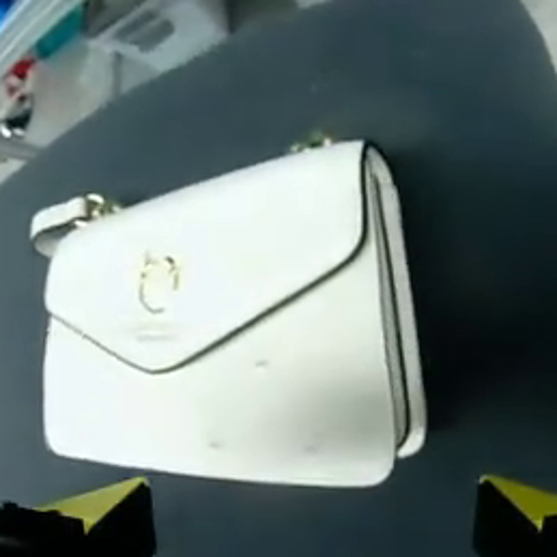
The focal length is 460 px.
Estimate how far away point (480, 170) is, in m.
0.20
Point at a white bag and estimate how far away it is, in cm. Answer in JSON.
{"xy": [229, 330], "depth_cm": 17.4}
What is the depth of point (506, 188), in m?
0.19
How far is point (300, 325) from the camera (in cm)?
16.4
